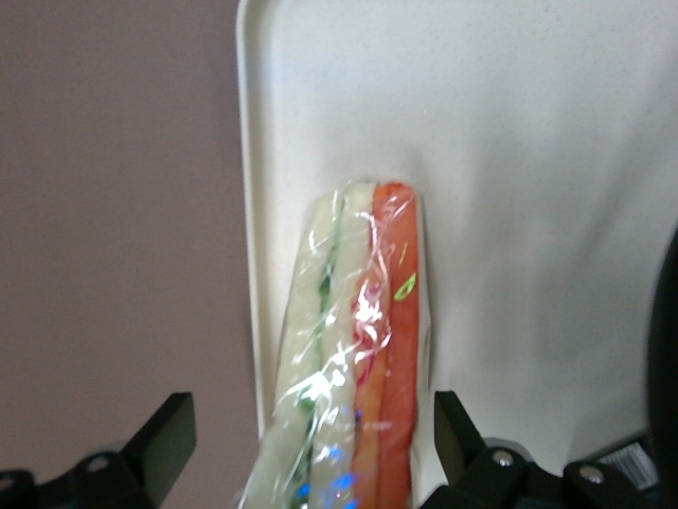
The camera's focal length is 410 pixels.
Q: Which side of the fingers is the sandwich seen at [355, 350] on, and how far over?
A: right: 1.4 centimetres
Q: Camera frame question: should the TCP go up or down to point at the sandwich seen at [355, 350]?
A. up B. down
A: A
